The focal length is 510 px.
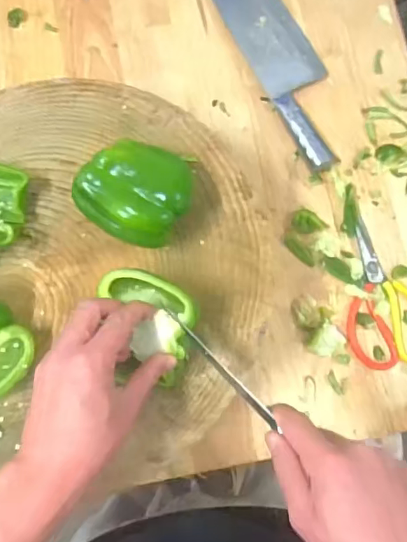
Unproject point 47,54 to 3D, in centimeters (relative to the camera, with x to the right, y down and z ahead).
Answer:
(-21.5, -30.0, 71.9)

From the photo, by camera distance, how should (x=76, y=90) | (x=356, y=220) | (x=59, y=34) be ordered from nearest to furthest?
1. (x=76, y=90)
2. (x=356, y=220)
3. (x=59, y=34)

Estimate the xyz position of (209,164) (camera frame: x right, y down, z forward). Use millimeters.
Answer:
(6, -106, 515)

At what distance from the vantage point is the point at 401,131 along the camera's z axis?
67.9 cm

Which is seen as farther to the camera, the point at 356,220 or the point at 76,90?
the point at 356,220

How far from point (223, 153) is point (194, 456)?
355 mm

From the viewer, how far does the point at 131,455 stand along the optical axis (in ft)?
1.56

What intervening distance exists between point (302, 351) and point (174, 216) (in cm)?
27.2

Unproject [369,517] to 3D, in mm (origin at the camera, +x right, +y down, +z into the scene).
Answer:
(108, 160, 330)

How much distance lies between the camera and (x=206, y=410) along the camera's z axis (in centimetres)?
47.3

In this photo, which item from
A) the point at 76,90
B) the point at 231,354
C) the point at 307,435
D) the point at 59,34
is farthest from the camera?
the point at 59,34

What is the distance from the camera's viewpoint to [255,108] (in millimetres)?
688

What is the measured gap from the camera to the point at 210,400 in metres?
0.47

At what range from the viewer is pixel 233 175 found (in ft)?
1.68

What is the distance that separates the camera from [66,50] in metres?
0.72

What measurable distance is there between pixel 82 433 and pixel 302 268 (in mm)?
372

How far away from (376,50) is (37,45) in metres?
0.47

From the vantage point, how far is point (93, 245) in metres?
0.52

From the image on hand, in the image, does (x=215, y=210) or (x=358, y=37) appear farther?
(x=358, y=37)

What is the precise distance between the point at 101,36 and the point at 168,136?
0.943 feet

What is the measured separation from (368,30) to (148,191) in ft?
1.51

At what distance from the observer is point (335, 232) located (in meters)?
0.66

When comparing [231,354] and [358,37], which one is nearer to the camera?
[231,354]
